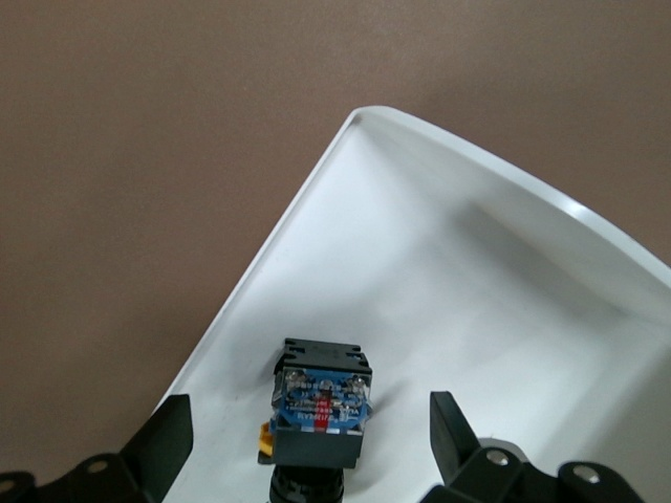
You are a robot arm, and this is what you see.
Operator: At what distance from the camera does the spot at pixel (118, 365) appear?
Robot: Approximately 24.3 cm
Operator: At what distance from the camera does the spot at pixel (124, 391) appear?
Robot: Approximately 24.6 cm
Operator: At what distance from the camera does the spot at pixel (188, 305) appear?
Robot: Approximately 24.1 cm
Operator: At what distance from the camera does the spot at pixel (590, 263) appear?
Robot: Approximately 14.9 cm
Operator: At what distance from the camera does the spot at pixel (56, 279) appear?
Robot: Approximately 23.1 cm
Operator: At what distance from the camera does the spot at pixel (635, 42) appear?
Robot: Approximately 24.4 cm
